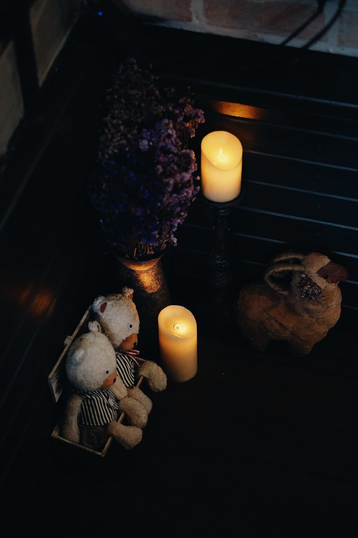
What's the depth of the teddy bear at pixel 98,395 in this frame in meters? Roughly is fine. Use a full sentence.
The teddy bear at pixel 98,395 sits 1.6 meters from the camera.
Distance of the wooden crate from camera < 2 meters? (yes/no)
Yes.
For this image, is the camera closer to the dried lavender bouquet or not, when compared with the metal candlestick stand at pixel 219,270? (yes/no)
Yes.
The dried lavender bouquet at pixel 145,163 and the metal candlestick stand at pixel 219,270: distance in meters? Roughly is fine. Use a full sentence.
The estimated distance from the metal candlestick stand at pixel 219,270 to the dried lavender bouquet at pixel 145,163 is 0.3 meters.
Estimate the camera's range to the white teddy bear at pixel 126,342. (Unit: meters) Roughly is fine. Use a full sentence.
The white teddy bear at pixel 126,342 sits 1.7 meters from the camera.
